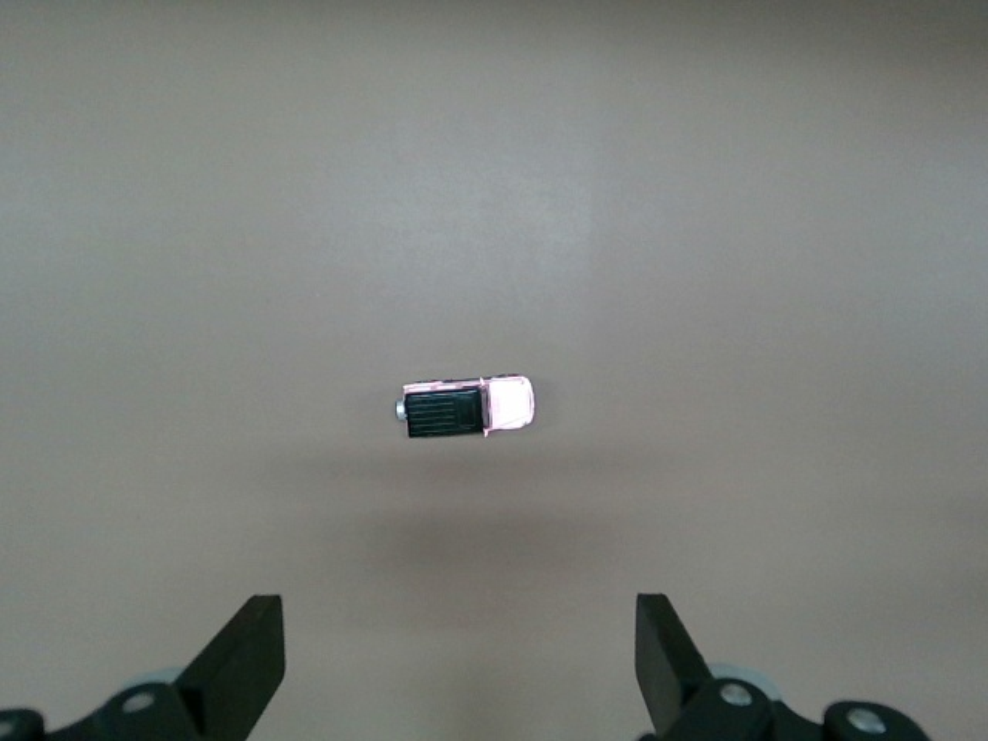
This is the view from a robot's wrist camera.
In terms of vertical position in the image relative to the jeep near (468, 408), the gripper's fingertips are further down.
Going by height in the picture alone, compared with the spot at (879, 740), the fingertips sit higher.
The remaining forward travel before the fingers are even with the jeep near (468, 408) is 39.8 centimeters.
